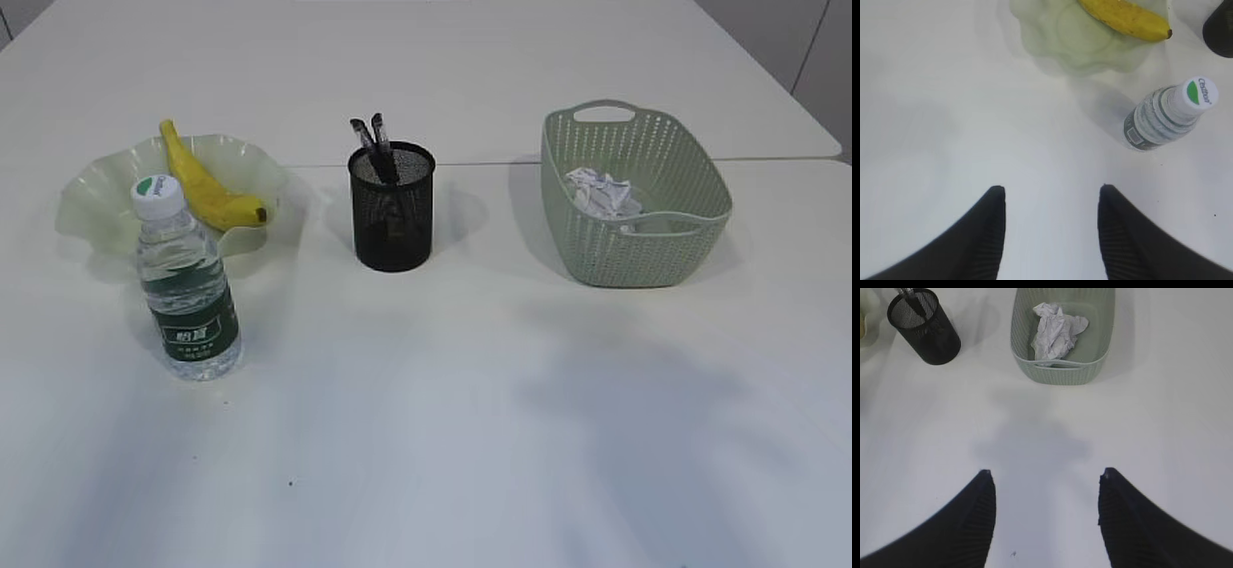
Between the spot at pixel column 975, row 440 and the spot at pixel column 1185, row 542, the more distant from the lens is the spot at pixel column 975, row 440.
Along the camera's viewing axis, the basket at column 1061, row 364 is 44 cm out.
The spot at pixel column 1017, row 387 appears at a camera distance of 50 cm.
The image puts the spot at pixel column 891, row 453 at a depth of 48 cm.
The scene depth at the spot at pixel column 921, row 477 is 46 cm.
